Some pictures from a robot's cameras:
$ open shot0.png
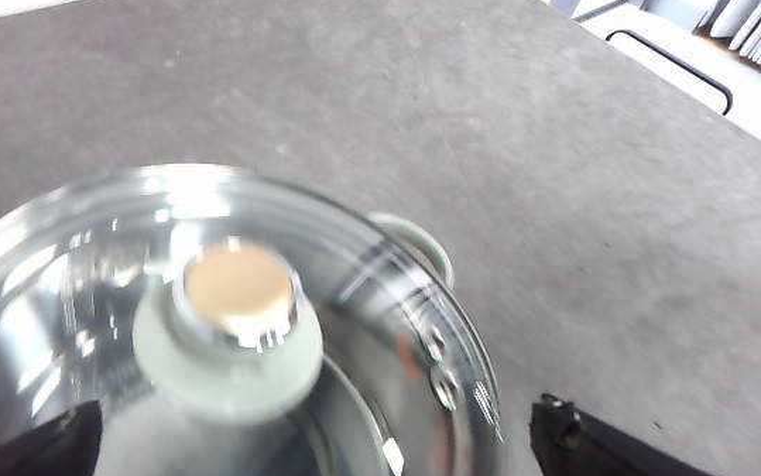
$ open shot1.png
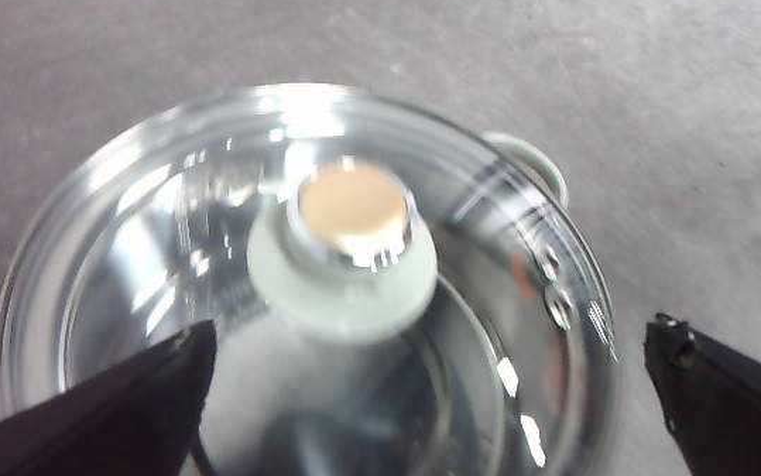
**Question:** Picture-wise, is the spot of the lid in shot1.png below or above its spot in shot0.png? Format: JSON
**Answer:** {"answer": "above"}

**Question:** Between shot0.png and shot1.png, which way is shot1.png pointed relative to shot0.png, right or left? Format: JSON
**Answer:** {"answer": "left"}

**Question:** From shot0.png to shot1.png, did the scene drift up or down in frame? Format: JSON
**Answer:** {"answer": "up"}

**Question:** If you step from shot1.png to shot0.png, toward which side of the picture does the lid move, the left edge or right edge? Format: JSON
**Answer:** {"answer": "left edge"}

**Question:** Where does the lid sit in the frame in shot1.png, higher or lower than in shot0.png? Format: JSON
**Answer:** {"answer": "higher"}

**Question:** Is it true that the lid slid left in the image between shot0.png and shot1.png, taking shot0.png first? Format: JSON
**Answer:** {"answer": "no"}

